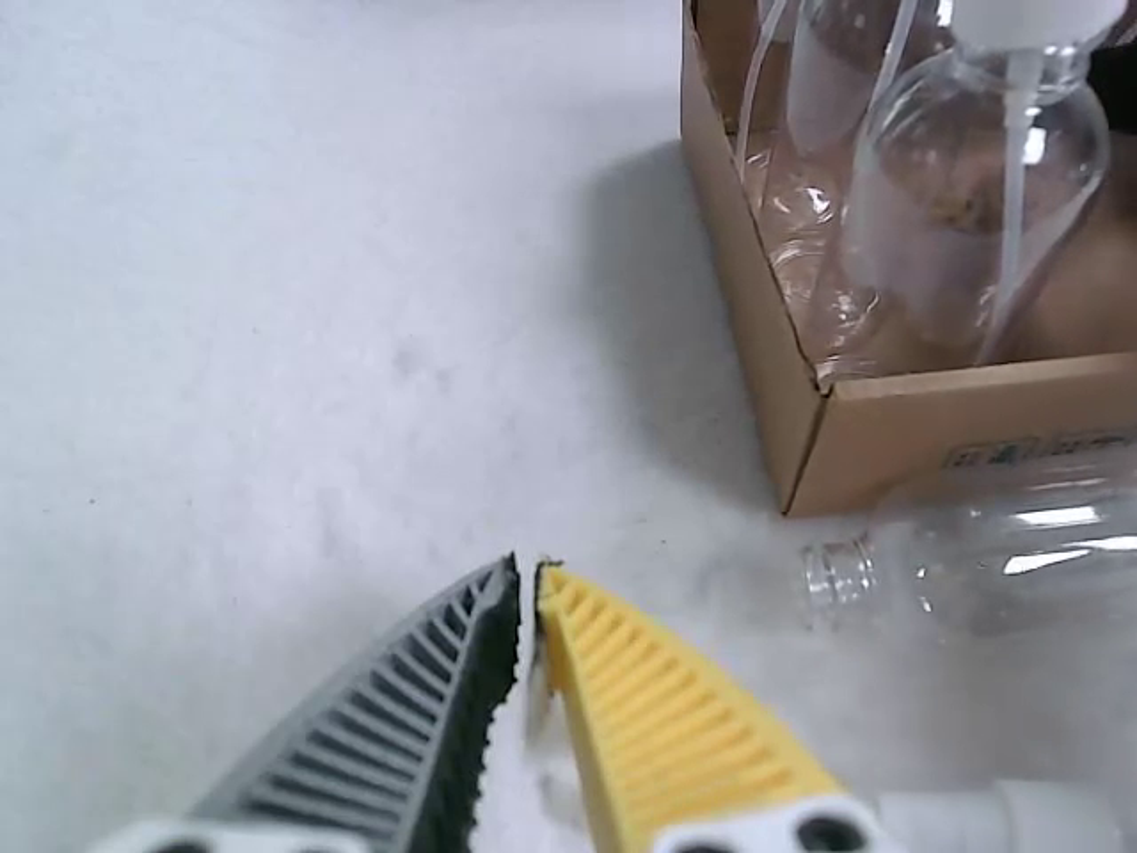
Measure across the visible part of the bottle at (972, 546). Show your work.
Actual size ≈ 3.7 cm
Opposite edges: (964, 471), (983, 637)
Apparent size = √((983 − 964)² + (637 − 471)²) = 167 px
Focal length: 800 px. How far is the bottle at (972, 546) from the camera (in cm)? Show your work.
Depth = focal length × actual size ÷ apparent size = 800 × 3.7 ÷ 167 = 17.7 cm
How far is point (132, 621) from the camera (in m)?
0.20
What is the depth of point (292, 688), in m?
0.19
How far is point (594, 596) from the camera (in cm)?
12.8
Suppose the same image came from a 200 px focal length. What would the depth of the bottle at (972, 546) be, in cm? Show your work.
Depth = focal length × actual size ÷ apparent size = 200 × 3.7 ÷ 167 = 4.4 cm
